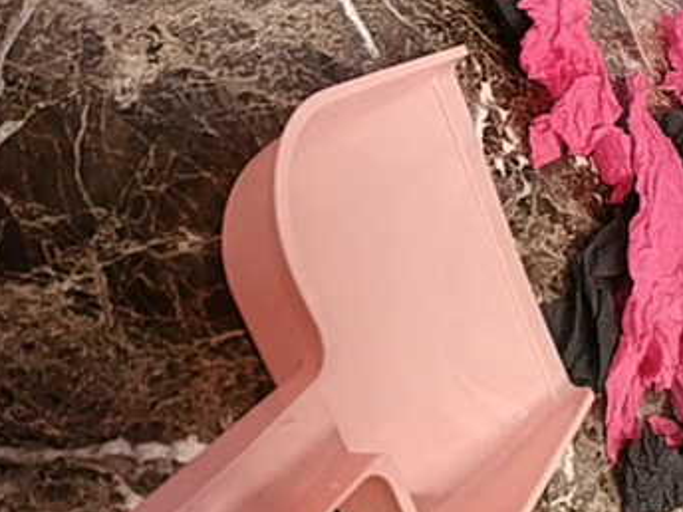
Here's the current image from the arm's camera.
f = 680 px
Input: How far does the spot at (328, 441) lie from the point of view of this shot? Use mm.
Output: The spot at (328, 441) sits about 155 mm away.
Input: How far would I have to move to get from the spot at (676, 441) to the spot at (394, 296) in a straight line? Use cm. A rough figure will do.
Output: About 19 cm, straight-line.
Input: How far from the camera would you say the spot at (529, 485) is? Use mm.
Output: 205 mm, roughly.
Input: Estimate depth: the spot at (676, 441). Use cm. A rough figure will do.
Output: The spot at (676, 441) sits about 30 cm away.
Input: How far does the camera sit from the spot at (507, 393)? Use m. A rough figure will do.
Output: Roughly 0.23 m from the viewpoint.
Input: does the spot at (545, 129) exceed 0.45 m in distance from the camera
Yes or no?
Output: No
